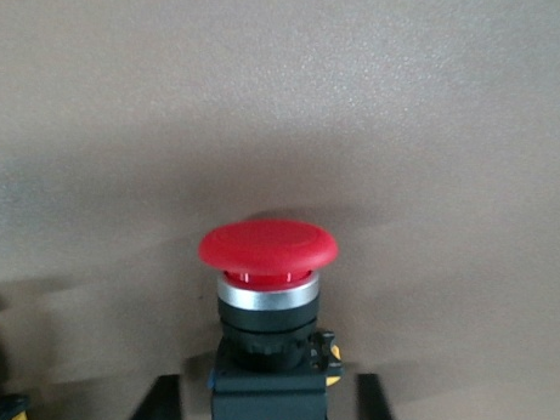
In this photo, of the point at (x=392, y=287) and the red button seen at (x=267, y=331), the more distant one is the point at (x=392, y=287).
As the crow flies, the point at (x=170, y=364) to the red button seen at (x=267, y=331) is 0.049 m.
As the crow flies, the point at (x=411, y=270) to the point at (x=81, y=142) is 0.114 m.
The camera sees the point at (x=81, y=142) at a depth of 0.149 m.
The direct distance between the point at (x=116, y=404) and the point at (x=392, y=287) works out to 0.105 m.
